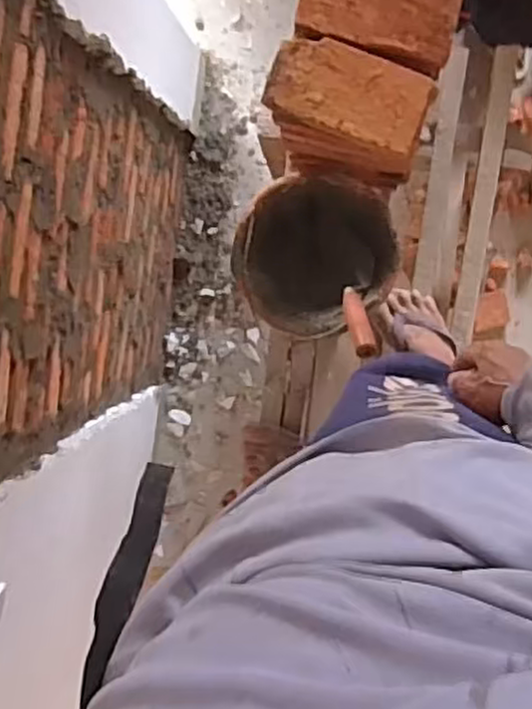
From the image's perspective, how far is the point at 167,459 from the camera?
2.13m

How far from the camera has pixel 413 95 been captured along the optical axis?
0.84m

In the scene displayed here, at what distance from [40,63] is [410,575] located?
3.334 ft

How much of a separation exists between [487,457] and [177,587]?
18.6 centimetres

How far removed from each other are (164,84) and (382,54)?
3.040ft

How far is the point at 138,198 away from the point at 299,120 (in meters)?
0.91

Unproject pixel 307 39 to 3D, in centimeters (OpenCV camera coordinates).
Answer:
(5.3, -37.3, 84.7)

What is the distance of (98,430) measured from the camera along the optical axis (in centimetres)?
159.9

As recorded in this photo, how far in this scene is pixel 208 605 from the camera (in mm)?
315

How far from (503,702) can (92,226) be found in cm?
133.3

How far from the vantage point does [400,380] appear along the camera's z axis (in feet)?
2.50

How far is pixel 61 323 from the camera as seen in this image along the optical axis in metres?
1.36

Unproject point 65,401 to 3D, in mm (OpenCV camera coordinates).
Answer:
(-369, 86, 1433)

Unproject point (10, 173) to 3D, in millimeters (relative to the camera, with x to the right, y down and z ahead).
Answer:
(-355, -258, 1068)

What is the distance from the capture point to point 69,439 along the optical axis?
1.46 meters

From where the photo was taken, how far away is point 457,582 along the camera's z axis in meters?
0.30

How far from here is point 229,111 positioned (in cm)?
205.5
